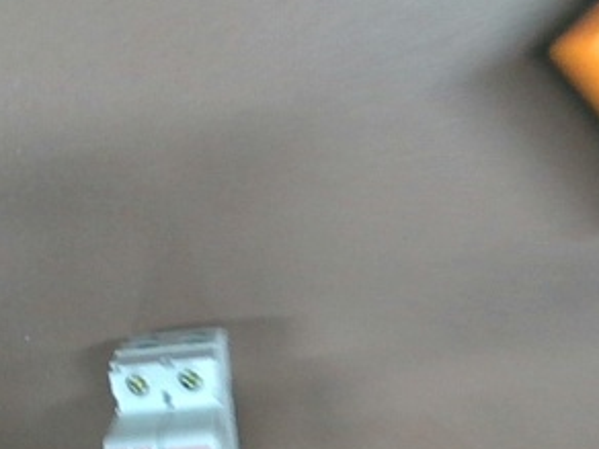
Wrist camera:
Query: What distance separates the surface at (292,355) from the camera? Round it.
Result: 30 cm
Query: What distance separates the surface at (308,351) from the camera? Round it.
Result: 30 cm
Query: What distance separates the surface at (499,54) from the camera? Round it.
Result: 28 cm
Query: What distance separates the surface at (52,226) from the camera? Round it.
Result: 29 cm
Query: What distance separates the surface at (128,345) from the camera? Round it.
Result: 30 cm
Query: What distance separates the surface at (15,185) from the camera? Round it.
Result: 28 cm
